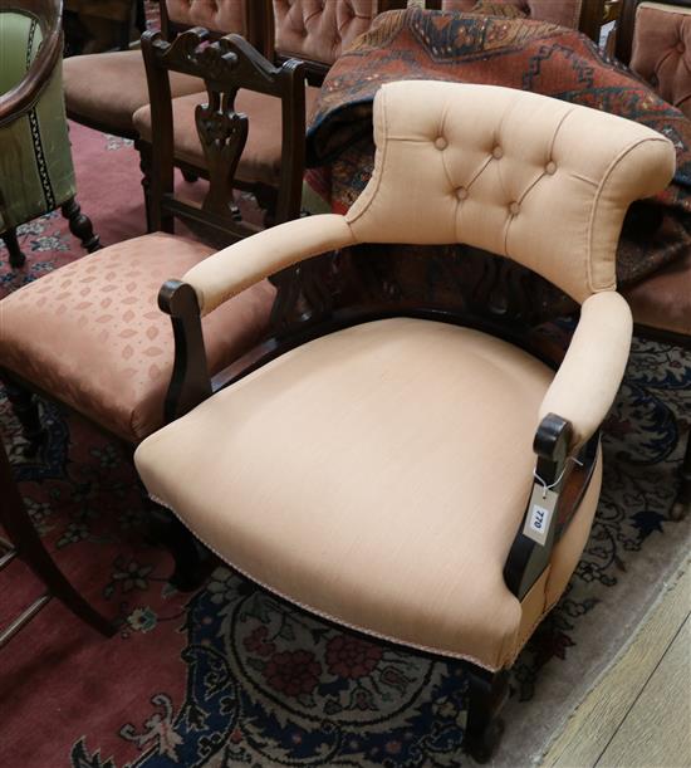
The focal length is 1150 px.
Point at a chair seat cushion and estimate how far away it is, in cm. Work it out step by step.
Pixel: (373, 484)
Endpoints: (151, 435), (584, 533)
Apparent size = sqrt((584 - 151)^2 + (533 - 435)^2) = 444 px
Real size ≈ 61.3 cm
Distance = focal length * real size / apparent size = 1150 * 61.3 / 444 = 158.8 cm
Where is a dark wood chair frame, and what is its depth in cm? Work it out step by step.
Pixel: (223, 128)
Endpoints: (200, 28), (243, 236)
Apparent size = sqrt((243 - 200)^2 + (236 - 28)^2) = 212 px
Real size ≈ 37.2 cm
Distance = focal length * real size / apparent size = 1150 * 37.2 / 212 = 201.8 cm
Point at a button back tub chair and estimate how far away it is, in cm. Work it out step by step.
Pixel: (426, 399)
Endpoints: (336, 620), (542, 97)
Apparent size = sqrt((542 - 336)^2 + (620 - 97)^2) = 562 px
Real size ≈ 79.0 cm
Distance = focal length * real size / apparent size = 1150 * 79.0 / 562 = 161.7 cm
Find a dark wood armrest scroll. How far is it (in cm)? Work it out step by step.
Pixel: (542, 507)
Endpoints: (519, 598), (563, 419)
Apparent size = sqrt((563 - 519)^2 + (598 - 419)^2) = 184 px
Real size ≈ 23.1 cm
Distance = focal length * real size / apparent size = 1150 * 23.1 / 184 = 144.4 cm
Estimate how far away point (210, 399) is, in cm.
171.9
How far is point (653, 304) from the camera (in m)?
1.896
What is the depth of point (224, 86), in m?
1.982
